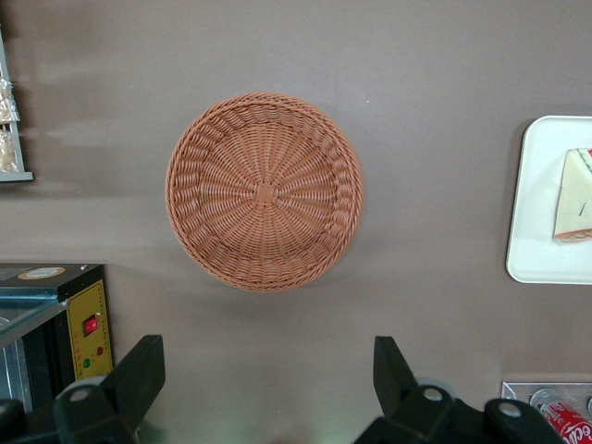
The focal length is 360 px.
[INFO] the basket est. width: 288 mm.
